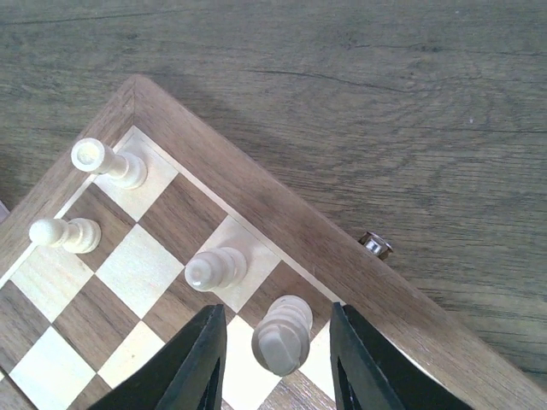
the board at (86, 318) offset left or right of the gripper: Left 85 mm
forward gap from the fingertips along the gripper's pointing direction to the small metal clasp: 57 mm
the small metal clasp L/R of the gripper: Right
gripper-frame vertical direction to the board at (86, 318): Down
